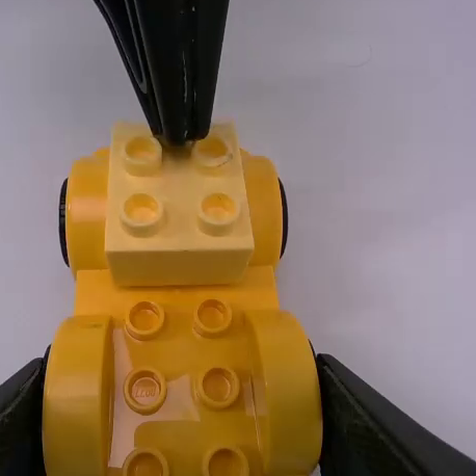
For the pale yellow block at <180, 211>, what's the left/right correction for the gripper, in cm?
left 0.1

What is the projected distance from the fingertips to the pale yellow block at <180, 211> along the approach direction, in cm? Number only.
1.2

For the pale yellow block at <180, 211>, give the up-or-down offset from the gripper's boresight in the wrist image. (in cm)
up 3.8

